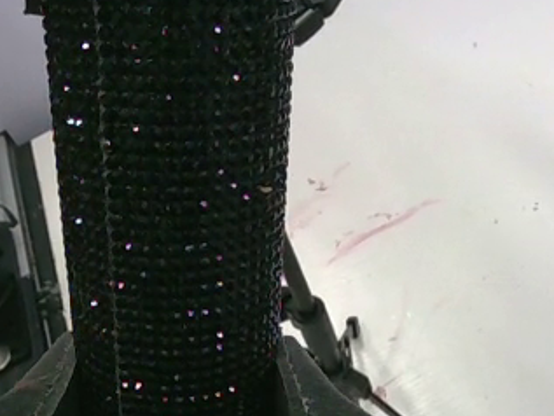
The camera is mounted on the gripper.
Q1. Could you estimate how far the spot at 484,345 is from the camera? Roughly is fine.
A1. approximately 53 cm

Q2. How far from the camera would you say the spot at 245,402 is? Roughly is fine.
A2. approximately 11 cm

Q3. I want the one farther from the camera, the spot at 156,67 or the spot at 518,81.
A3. the spot at 518,81

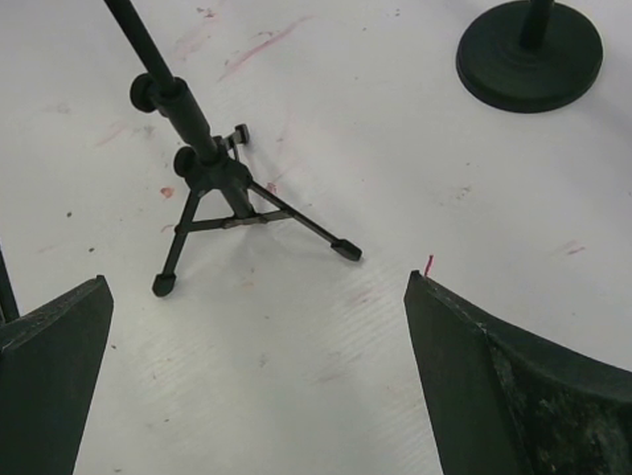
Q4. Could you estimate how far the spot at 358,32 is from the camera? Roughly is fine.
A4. approximately 48 cm

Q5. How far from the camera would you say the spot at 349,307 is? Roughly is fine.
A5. approximately 38 cm

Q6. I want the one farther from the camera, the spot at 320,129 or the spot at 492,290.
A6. the spot at 320,129

